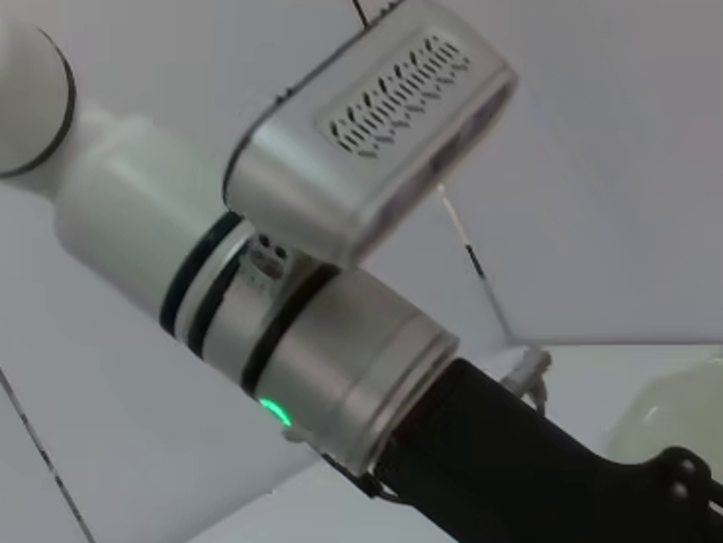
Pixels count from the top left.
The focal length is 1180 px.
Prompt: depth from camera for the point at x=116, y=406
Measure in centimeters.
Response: About 93.6 cm.

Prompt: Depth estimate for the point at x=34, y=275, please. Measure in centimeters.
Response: About 90.4 cm.

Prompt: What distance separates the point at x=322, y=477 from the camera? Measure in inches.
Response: About 37.7 in.

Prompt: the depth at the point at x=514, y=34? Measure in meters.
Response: About 0.858 m.

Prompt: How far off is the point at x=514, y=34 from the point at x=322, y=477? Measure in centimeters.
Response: About 37.4 cm.

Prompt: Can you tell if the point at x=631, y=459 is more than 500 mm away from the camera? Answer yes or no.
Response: Yes.

